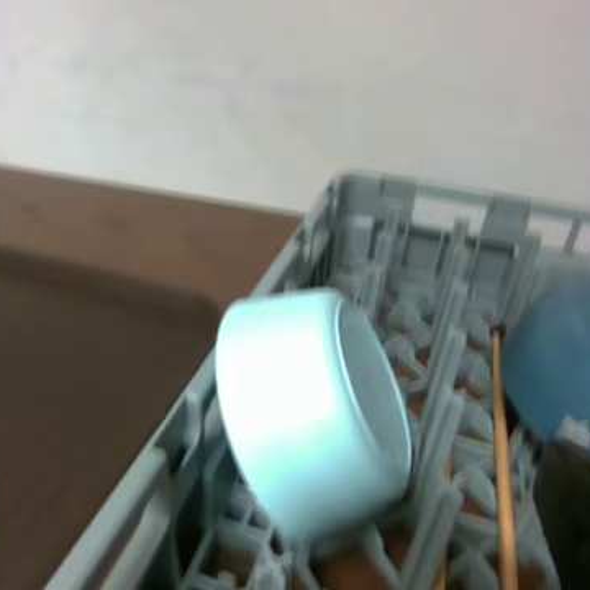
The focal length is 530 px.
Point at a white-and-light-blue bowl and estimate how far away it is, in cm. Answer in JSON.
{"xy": [312, 412], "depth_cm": 20.7}
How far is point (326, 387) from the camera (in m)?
0.21
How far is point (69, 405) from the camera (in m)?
0.34
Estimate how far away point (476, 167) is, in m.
0.55
